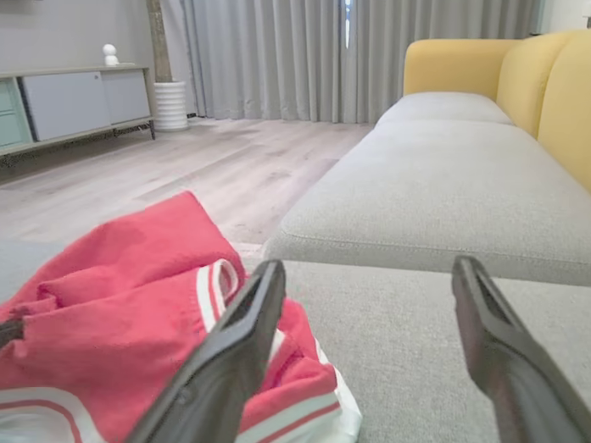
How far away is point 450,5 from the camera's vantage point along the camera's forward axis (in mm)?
3134

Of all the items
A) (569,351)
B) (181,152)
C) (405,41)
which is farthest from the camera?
(405,41)

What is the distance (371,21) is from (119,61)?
1.916 meters

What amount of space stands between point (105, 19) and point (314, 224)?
122.70 inches

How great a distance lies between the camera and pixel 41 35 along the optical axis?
268.6cm

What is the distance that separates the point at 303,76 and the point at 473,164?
311.1 cm

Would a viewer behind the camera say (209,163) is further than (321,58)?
No

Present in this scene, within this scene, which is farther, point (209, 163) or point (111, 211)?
point (209, 163)

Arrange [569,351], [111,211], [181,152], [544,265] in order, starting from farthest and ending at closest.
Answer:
[181,152] → [111,211] → [544,265] → [569,351]

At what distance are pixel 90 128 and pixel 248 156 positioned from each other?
89.5cm

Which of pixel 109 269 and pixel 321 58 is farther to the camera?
pixel 321 58

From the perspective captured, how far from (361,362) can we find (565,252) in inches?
15.39

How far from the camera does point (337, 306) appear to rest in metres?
0.349

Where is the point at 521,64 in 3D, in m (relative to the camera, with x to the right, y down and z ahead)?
(0.984, -0.691, 1.716)

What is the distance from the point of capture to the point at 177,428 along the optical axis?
6.5 cm

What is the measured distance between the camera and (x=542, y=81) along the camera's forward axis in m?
1.378

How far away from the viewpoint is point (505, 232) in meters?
0.549

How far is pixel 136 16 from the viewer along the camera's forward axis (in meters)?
3.364

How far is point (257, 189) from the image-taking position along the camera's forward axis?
196.2 cm

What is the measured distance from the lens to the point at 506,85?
6.650 feet

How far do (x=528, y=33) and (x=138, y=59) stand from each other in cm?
299.0

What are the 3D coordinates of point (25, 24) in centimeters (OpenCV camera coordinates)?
(-149.8, -109.8, 258.2)

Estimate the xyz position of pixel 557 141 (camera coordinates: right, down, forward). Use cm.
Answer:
(74.0, -23.2, 109.3)
